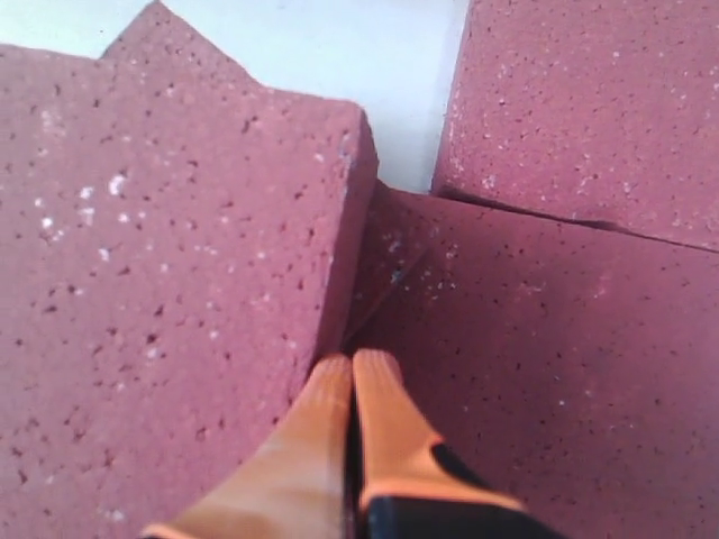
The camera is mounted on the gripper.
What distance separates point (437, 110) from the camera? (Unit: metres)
About 0.224 m from the camera.

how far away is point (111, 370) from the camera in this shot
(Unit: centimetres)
Looks like 12.3 cm.

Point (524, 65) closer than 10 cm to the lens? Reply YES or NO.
NO

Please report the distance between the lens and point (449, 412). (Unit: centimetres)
Point (449, 412) sits about 21.0 cm away.

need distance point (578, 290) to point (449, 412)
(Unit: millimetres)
That's roughly 67 mm.

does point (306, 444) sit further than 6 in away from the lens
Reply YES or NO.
NO

